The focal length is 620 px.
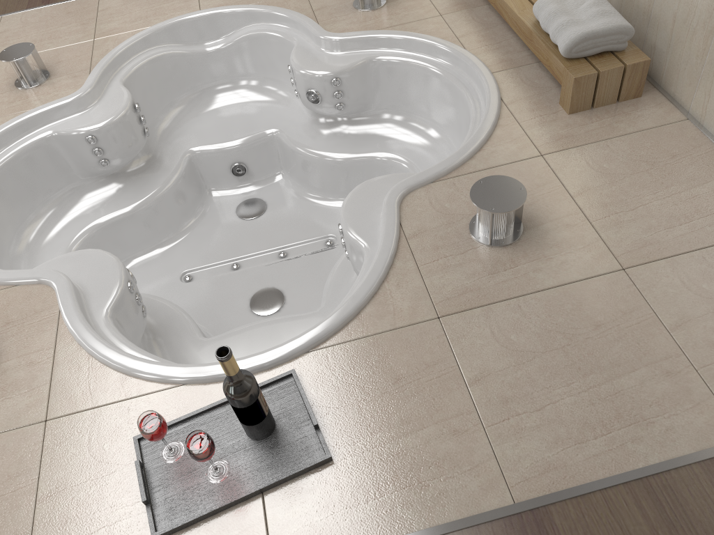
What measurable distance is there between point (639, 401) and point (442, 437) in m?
0.44

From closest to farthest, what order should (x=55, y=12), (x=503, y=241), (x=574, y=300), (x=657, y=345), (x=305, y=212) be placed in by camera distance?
1. (x=657, y=345)
2. (x=574, y=300)
3. (x=503, y=241)
4. (x=305, y=212)
5. (x=55, y=12)

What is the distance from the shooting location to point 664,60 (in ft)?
6.69

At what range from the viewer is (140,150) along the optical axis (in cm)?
265

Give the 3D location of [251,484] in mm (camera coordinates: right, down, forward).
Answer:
(-227, 466, 1326)

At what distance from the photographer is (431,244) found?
1.74m

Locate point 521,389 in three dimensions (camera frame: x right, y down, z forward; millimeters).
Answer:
(374, 279, 1409)

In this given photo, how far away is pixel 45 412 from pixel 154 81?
181 cm

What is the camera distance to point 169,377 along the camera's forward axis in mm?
1527

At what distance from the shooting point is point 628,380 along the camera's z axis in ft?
4.57

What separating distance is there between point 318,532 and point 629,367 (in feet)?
2.57

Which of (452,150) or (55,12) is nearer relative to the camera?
(452,150)

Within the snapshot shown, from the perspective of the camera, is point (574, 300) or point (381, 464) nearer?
point (381, 464)

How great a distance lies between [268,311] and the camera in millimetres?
2471

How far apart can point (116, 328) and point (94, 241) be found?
3.24 ft

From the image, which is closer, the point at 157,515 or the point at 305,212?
the point at 157,515

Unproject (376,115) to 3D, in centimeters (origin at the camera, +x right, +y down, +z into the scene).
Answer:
(9, -67, 273)

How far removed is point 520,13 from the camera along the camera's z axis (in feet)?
7.40

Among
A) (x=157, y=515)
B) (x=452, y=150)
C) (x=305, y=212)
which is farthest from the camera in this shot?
(x=305, y=212)

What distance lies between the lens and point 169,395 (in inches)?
59.5

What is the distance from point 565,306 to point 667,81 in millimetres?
1012

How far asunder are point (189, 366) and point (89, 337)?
1.03 feet

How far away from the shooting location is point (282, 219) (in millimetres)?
2828
